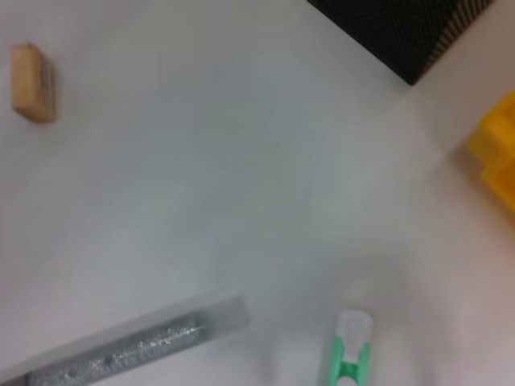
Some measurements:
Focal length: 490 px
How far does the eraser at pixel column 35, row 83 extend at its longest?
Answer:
It's about 36 millimetres long.
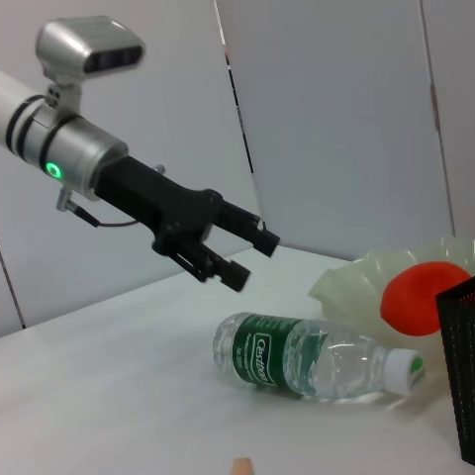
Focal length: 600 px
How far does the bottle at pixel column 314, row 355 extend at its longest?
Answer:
It's about 180 millimetres long.
